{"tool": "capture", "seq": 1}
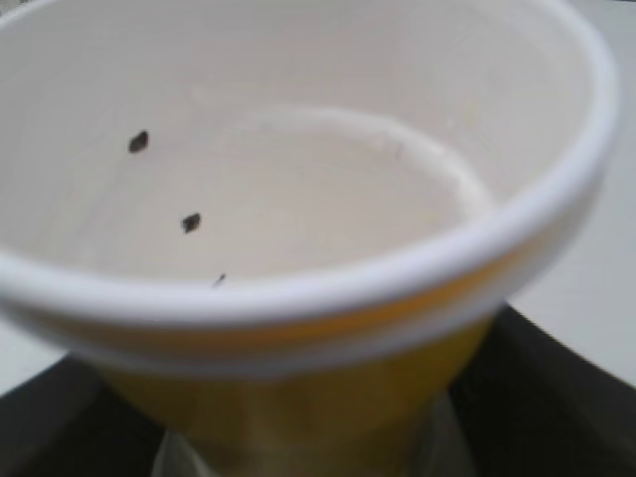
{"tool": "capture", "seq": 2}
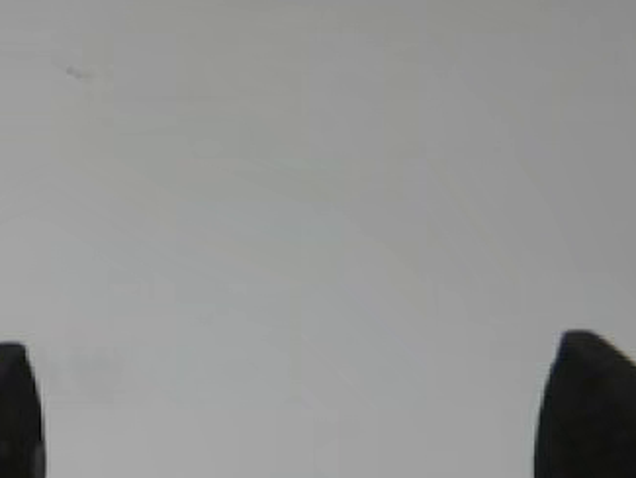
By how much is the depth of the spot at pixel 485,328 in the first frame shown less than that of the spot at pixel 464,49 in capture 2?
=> 370mm.
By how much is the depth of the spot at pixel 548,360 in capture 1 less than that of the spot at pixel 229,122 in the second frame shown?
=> 348mm.
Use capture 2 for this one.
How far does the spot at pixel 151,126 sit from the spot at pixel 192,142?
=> 21mm.
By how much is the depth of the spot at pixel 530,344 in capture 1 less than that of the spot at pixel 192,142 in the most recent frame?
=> 334mm.
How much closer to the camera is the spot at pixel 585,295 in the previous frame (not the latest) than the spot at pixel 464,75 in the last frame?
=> 337mm.
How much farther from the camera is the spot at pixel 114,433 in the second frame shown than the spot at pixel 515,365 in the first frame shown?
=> 256mm.
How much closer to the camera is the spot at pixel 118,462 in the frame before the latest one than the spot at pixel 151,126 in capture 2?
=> 349mm.
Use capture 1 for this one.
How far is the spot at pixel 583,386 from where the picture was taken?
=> 76mm.
